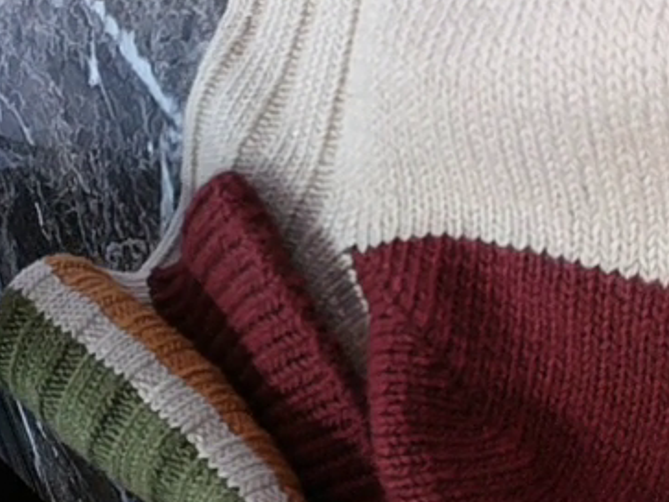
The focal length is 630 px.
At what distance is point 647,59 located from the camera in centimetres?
5.3

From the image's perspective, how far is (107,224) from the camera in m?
0.15

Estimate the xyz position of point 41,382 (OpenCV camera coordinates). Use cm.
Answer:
(-4.6, 2.1, 9.1)

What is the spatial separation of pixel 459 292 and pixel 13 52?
0.18 m

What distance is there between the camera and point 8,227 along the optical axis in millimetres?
210

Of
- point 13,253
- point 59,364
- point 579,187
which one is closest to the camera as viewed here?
point 579,187

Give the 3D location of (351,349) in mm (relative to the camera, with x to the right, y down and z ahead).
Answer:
(2, 13, 85)

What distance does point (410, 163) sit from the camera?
0.251 feet

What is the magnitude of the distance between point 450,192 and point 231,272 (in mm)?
35

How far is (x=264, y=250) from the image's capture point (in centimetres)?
8.8

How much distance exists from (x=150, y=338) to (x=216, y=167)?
0.101ft

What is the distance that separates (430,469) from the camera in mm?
67

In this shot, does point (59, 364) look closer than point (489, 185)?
No

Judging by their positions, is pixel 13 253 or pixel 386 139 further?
pixel 13 253

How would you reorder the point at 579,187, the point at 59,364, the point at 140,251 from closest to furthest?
1. the point at 579,187
2. the point at 59,364
3. the point at 140,251

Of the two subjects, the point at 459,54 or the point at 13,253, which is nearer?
the point at 459,54

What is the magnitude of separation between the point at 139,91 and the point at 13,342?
62 millimetres

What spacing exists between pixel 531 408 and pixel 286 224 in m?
0.04

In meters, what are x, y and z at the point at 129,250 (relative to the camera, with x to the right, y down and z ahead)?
(-0.047, 0.000, 0.140)

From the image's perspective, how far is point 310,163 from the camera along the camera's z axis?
89 millimetres

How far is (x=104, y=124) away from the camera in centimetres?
14.2

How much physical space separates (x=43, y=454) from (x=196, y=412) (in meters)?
0.17

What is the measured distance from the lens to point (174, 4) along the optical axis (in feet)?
0.38
